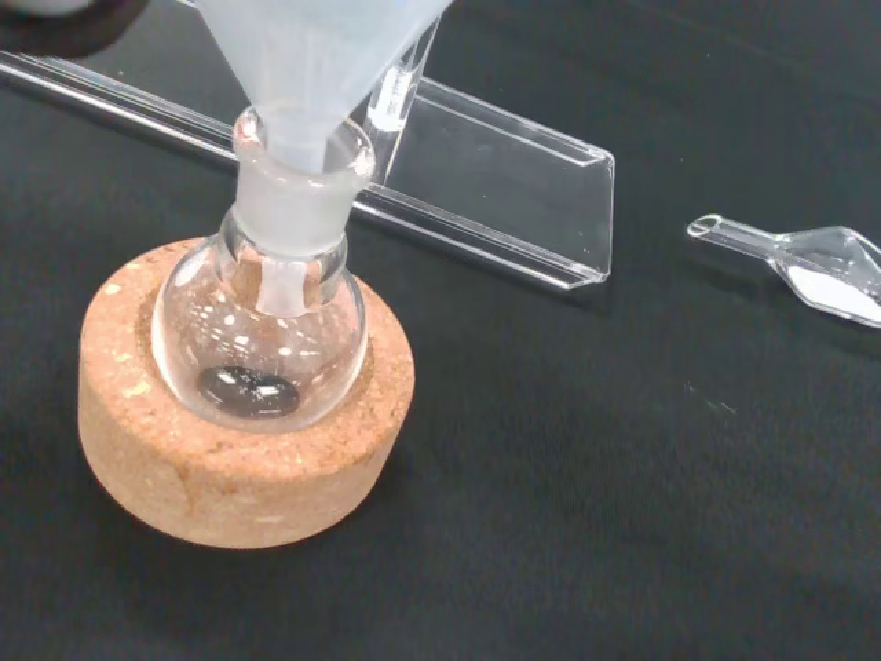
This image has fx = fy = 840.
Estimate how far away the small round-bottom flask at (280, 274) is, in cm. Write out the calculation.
Real size ≈ 4.0 cm
Edge pixels: (183, 261), (357, 285)
Apparent size = √((357 - 183)² + (285 - 261)²) = 176 px
Depth = focal length × real size / apparent size = 840 × 4.0 / 176 = 19.1 cm
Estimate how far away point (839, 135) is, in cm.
51.3
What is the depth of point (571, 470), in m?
0.25
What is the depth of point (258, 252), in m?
0.17
